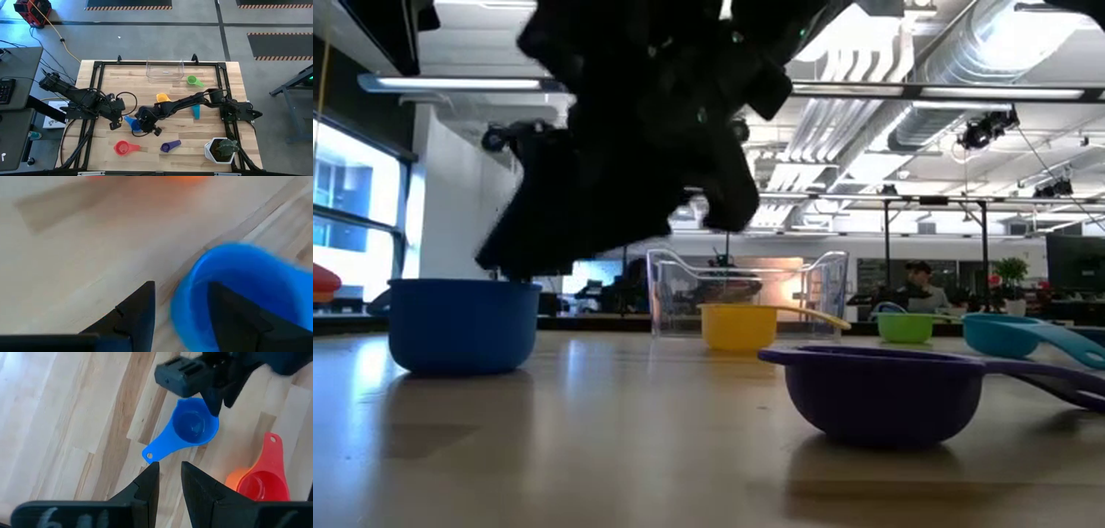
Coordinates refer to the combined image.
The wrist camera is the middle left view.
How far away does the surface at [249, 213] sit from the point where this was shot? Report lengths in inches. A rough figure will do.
8 in
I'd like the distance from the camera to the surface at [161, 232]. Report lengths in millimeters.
175 mm
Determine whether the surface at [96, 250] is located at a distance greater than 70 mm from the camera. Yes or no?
yes
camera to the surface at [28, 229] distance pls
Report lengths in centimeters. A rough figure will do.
15 cm
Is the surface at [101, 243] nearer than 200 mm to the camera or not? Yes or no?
yes
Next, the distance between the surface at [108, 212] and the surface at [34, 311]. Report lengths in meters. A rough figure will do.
0.09 m
